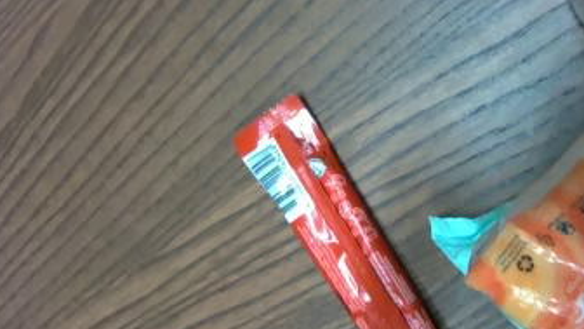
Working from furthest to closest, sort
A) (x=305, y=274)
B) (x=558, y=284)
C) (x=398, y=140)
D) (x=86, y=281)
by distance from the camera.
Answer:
1. (x=86, y=281)
2. (x=305, y=274)
3. (x=398, y=140)
4. (x=558, y=284)

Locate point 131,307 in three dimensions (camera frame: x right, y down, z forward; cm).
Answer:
(-7.5, 6.8, 27.4)

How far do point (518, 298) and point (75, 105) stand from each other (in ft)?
0.713

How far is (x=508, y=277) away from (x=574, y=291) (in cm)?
1.8

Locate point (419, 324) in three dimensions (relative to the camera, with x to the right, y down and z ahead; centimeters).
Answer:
(4.8, 5.9, 20.2)

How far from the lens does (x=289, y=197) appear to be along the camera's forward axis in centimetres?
22.1

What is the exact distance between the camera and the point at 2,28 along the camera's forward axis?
292mm

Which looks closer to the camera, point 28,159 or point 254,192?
point 254,192

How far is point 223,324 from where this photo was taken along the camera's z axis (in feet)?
0.830

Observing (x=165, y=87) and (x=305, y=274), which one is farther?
(x=165, y=87)

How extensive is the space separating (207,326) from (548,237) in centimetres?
16.6

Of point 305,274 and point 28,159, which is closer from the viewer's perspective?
point 305,274

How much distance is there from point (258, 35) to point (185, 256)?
102 millimetres

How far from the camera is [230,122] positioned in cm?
24.3

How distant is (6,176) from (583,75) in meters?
0.270

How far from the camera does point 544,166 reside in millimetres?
190

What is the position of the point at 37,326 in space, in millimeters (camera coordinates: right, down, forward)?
(-129, 83, 301)

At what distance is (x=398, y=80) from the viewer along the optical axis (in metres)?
0.210

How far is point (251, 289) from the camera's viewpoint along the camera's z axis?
24.5 centimetres

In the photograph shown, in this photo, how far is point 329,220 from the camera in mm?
216

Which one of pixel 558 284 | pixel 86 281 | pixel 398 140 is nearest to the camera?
pixel 558 284

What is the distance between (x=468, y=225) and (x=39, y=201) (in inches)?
8.37

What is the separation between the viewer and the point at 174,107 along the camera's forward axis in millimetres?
254
